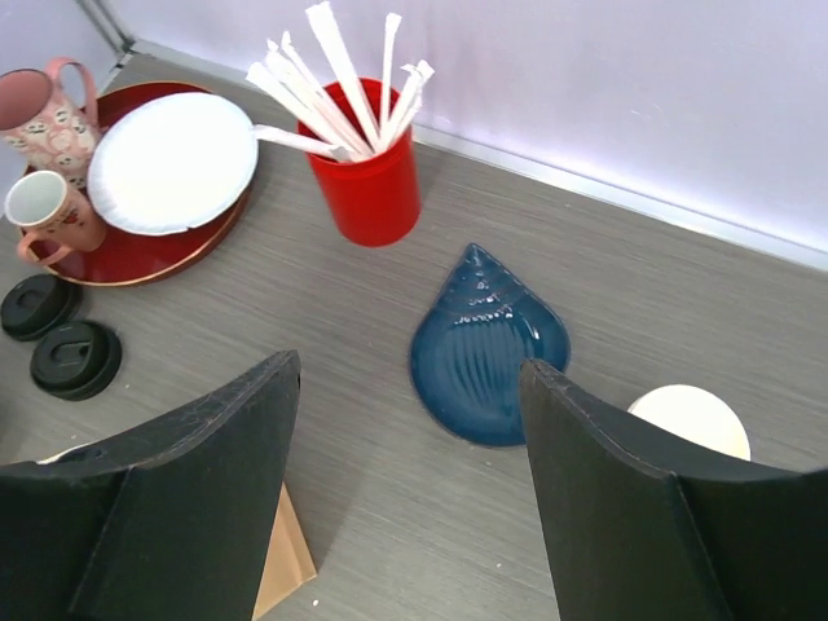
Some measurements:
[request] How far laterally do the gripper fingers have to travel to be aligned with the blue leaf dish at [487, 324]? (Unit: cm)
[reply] right 7.6 centimeters
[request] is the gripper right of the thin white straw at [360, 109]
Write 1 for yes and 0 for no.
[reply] 1
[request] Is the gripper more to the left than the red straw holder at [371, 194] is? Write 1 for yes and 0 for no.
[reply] 0
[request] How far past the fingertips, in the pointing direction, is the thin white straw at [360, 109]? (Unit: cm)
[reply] 38.8 centimeters
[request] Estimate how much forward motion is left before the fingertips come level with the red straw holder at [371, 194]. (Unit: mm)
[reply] 327 millimeters
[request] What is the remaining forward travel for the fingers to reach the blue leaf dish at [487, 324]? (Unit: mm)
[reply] 248 millimeters
